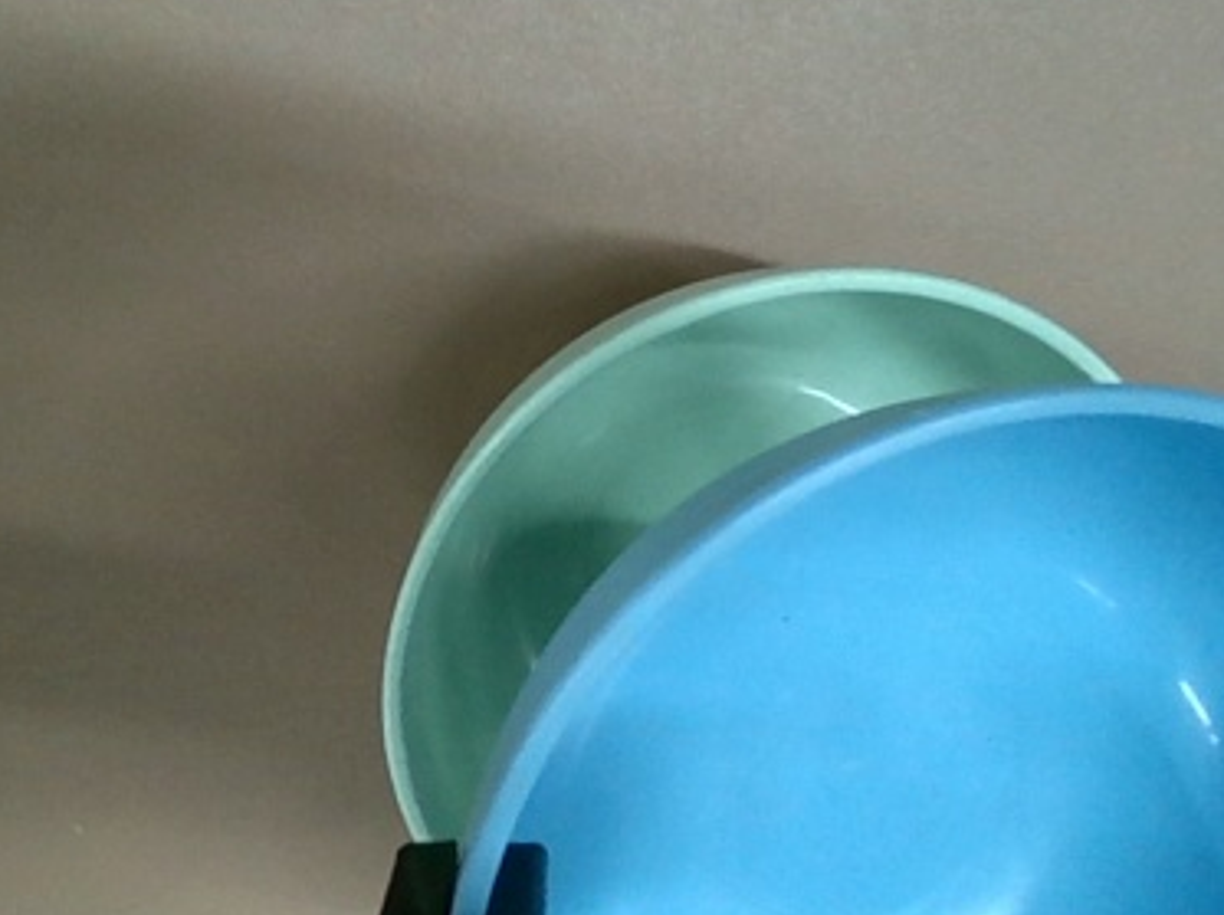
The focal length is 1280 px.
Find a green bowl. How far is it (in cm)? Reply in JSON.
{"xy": [733, 365], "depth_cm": 21.1}
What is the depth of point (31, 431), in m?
0.224
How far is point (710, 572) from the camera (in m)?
0.154
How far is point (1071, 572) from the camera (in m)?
0.158
